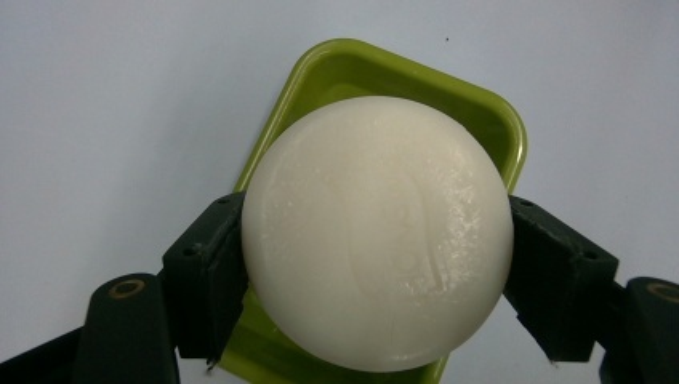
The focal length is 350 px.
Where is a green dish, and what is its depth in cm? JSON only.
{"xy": [345, 69], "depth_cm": 14.9}
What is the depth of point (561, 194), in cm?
16.0
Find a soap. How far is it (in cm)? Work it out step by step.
Position in the image: (378, 229)
Endpoints: (244, 249), (510, 219)
Size in the image = sqrt((510 - 244)^2 + (249 - 219)^2) = 268 px
Real size: about 5.9 cm
Depth = focal length * real size / size in the image = 350 * 5.9 / 268 = 7.7 cm
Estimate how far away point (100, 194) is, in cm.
17.0
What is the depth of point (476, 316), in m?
0.072
